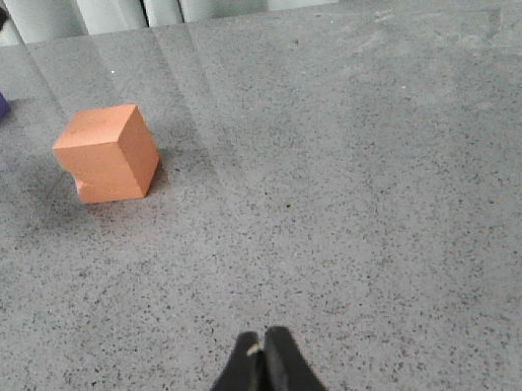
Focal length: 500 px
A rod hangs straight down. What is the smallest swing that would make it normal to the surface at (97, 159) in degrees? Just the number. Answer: 90
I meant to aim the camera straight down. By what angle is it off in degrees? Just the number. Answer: 51
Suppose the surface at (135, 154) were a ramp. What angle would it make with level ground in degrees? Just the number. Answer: 89
